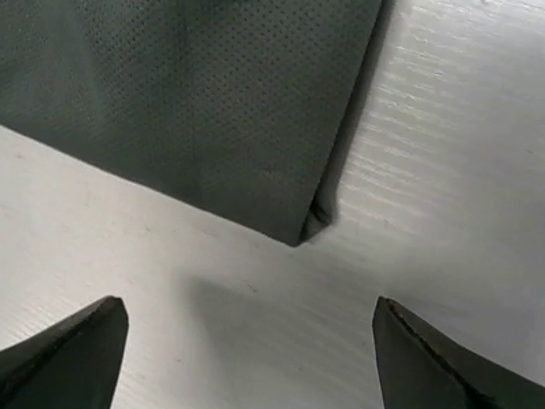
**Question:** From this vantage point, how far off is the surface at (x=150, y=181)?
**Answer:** Roughly 16.4 cm from the viewpoint.

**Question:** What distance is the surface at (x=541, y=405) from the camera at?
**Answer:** 7.4 cm from the camera.

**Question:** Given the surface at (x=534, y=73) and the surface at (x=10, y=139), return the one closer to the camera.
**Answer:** The surface at (x=534, y=73) is the nearer one.

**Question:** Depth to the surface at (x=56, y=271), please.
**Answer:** 20.3 cm.

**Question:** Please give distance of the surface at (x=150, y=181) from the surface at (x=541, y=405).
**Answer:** approx 12.3 cm

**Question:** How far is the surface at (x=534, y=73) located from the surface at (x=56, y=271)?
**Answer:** ~17.2 cm

